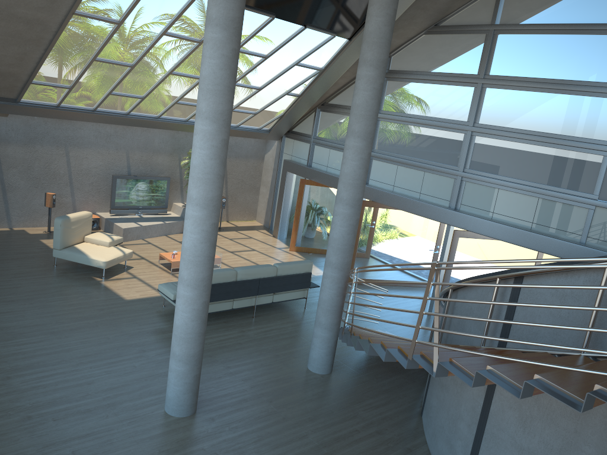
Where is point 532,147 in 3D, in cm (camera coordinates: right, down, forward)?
(405, -142, 928)

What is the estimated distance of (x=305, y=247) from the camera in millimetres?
14201

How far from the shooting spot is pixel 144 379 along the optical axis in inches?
271

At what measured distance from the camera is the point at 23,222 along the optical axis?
12.5 meters

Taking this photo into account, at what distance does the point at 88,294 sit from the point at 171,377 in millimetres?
3921

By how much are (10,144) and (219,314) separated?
6.68 m

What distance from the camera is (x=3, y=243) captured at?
36.7 ft

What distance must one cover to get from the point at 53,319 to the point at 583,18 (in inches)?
385

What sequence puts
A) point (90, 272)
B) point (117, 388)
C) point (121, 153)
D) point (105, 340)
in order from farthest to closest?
point (121, 153)
point (90, 272)
point (105, 340)
point (117, 388)

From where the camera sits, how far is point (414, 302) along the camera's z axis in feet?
38.0

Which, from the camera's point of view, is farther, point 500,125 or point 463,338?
point 500,125

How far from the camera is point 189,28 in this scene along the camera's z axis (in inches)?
362

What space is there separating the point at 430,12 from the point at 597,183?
447 centimetres

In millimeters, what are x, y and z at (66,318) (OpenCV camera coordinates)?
(-3715, 1427, 8246)

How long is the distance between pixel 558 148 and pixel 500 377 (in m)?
6.77

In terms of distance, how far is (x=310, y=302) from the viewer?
1058 cm

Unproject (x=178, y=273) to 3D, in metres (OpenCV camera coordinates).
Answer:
(-2.64, 0.97, 11.05)

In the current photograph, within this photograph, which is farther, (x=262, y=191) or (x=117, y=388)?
(x=262, y=191)

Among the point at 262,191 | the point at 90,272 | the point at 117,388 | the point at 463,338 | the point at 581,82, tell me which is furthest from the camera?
the point at 262,191

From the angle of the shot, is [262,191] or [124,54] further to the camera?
[262,191]

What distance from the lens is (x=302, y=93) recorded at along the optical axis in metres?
12.7

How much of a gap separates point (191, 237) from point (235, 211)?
1078cm

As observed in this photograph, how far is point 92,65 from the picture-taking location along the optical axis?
32.3 feet
